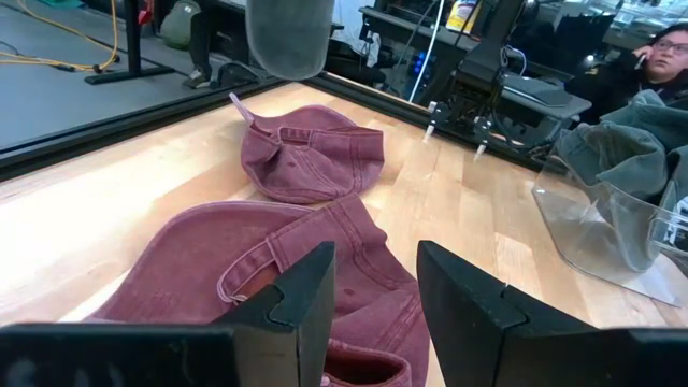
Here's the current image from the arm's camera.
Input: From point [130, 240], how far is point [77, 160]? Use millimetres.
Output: 129 mm
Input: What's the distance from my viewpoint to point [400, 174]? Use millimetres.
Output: 506 mm
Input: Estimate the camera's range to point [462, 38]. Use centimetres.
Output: 110.6 cm
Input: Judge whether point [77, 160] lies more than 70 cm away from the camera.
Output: nope
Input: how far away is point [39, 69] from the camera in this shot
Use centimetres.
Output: 205.0 cm
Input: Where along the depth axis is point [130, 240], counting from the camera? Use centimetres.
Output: 27.0 cm
